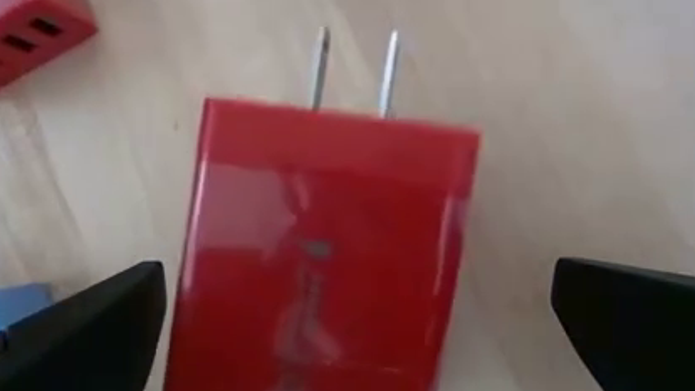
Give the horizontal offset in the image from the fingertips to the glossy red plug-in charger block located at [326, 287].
Something like 0.9 centimetres to the left.
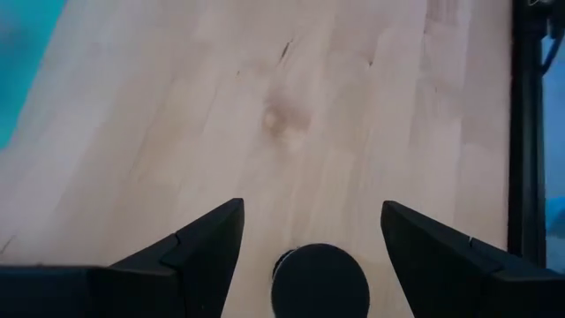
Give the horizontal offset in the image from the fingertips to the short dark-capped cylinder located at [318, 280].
Something like 0.5 centimetres to the right.
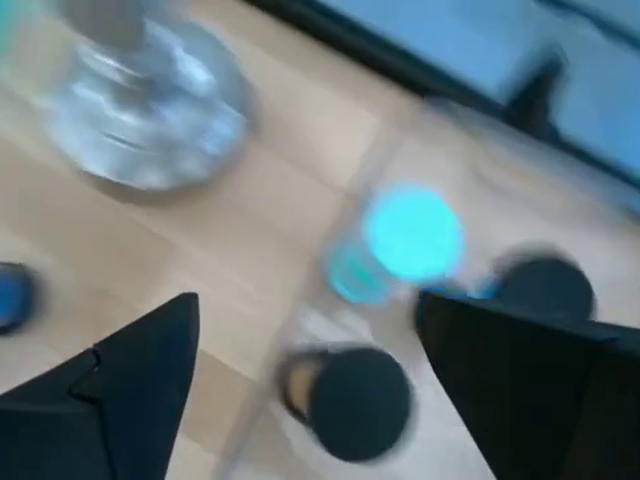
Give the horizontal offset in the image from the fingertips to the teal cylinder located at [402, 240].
Something like 4.7 centimetres to the right.
